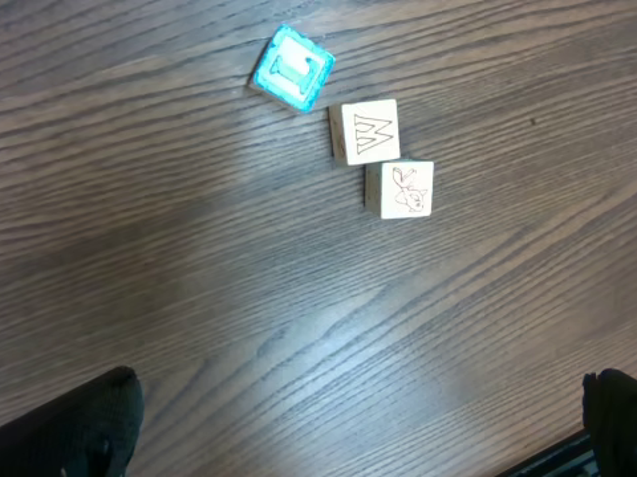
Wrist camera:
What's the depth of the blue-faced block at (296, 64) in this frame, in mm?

From the lens, the blue-faced block at (296, 64) is about 199 mm away.

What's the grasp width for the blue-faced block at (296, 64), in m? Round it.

A gripper closing on the blue-faced block at (296, 64) needs an opening of about 0.03 m.

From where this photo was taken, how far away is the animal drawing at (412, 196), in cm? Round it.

The camera is separated from the animal drawing at (412, 196) by 23 cm.

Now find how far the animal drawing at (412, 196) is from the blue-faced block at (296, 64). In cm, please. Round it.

A string stretched from the blue-faced block at (296, 64) to the animal drawing at (412, 196) would measure 9 cm.

